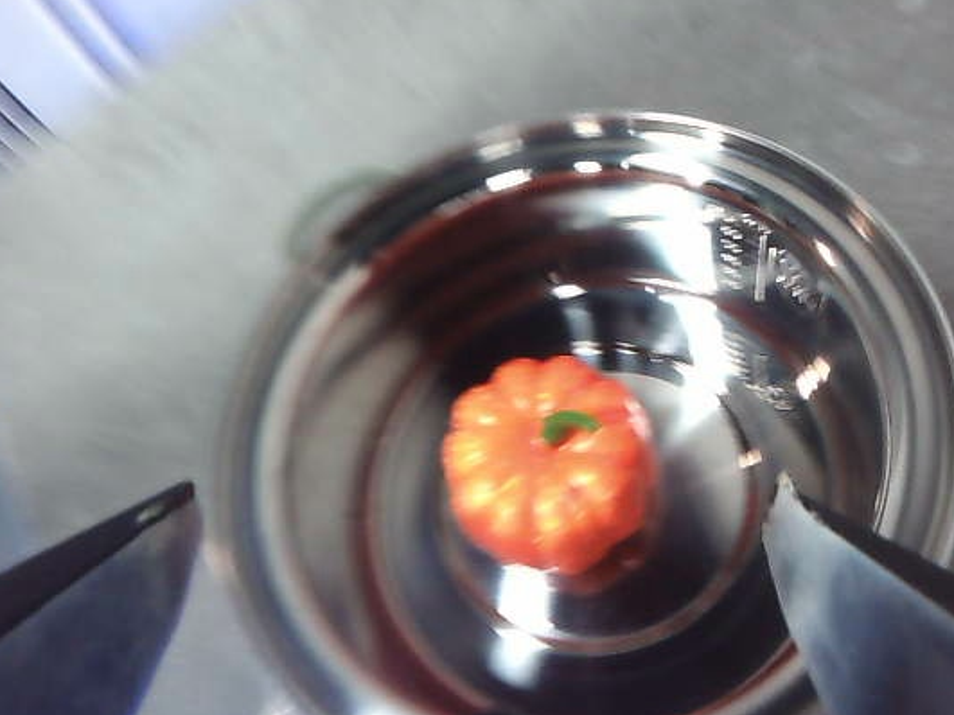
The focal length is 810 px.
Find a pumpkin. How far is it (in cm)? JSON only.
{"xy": [548, 457], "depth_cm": 28.6}
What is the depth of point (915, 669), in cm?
7.9
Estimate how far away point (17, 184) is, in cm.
62.7
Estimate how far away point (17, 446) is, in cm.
49.6
